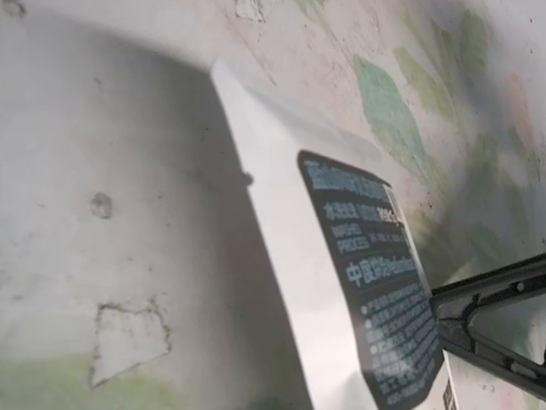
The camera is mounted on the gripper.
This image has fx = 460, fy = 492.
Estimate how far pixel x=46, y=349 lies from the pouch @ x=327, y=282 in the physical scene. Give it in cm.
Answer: 4.8 cm
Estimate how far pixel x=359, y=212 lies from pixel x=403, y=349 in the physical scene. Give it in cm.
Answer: 3.1 cm
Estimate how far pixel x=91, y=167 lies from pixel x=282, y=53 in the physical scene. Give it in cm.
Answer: 6.5 cm
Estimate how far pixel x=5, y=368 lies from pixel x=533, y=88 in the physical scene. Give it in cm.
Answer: 33.3 cm
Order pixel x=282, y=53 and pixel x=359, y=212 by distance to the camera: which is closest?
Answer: pixel x=359, y=212
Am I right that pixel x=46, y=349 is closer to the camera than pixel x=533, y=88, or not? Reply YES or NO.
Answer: YES
